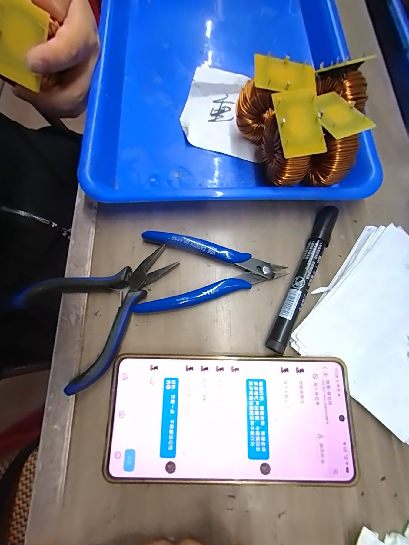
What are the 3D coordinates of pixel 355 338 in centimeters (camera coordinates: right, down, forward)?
(11.5, 5.1, 16.7)

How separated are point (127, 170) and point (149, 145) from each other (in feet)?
0.12

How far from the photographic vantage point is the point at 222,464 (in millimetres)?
143

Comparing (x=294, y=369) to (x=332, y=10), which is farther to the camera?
(x=332, y=10)

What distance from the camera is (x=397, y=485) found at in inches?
5.94

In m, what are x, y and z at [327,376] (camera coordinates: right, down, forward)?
(0.088, 0.074, 0.156)

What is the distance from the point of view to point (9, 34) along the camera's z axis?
0.516ft

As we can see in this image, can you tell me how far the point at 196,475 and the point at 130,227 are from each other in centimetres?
19.0

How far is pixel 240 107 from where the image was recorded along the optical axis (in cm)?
18.7

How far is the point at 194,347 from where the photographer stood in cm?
17.2

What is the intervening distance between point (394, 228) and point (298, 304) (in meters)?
0.11

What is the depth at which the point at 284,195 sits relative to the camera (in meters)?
0.18

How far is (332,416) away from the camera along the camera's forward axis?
0.15 metres

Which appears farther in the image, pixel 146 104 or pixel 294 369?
pixel 146 104

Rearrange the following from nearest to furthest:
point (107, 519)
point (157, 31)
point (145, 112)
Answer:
1. point (107, 519)
2. point (145, 112)
3. point (157, 31)

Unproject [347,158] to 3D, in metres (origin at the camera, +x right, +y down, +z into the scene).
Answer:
(0.108, -0.086, 0.166)

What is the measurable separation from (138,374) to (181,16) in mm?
410

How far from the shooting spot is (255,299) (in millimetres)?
185

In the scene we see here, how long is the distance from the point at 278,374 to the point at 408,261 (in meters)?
0.14

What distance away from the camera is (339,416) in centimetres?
15.0

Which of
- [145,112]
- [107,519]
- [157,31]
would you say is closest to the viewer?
[107,519]

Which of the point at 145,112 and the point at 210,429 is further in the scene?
the point at 145,112

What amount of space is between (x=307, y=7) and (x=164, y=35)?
0.576ft
